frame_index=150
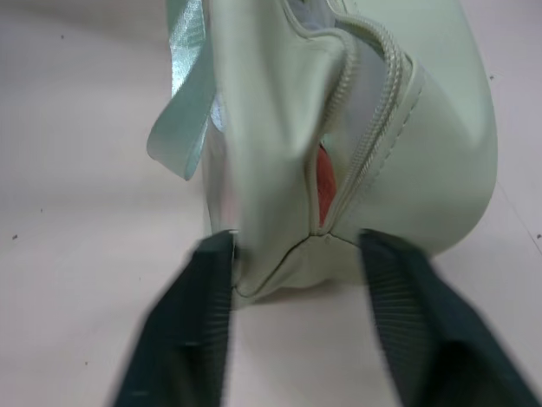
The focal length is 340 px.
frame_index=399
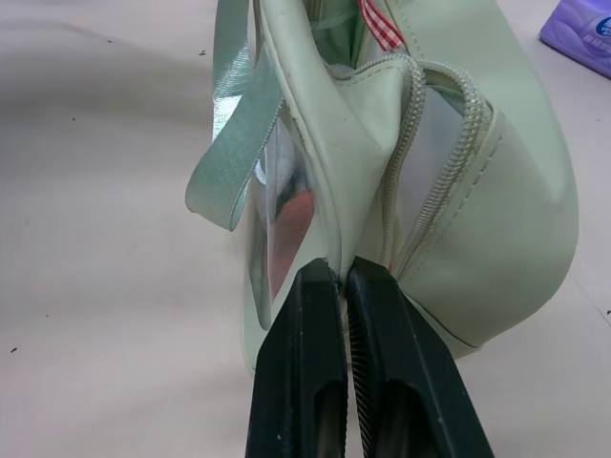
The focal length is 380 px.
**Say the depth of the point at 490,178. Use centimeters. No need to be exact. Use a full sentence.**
Along the camera's viewing axis, the point at 490,178 is 8 centimeters out.

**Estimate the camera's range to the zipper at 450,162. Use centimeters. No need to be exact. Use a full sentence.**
The estimated depth of the zipper at 450,162 from the camera is 8 centimeters.

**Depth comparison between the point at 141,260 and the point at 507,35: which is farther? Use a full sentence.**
As for the point at 141,260 and the point at 507,35, the farther away is the point at 141,260.

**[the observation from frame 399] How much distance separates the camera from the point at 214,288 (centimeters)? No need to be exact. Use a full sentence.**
Seen from the camera, the point at 214,288 lies at a depth of 22 centimeters.

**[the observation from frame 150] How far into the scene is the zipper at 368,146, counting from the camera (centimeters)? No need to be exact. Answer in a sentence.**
The camera's distance to the zipper at 368,146 comes out to 9 centimeters.

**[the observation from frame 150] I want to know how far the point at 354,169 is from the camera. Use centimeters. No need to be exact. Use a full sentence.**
The point at 354,169 has a depth from the camera of 9 centimeters.

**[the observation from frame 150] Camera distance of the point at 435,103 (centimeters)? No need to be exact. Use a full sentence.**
The camera sees the point at 435,103 at a depth of 9 centimeters.

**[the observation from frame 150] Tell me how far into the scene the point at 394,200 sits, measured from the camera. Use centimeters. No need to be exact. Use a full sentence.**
The camera is separated from the point at 394,200 by 10 centimeters.

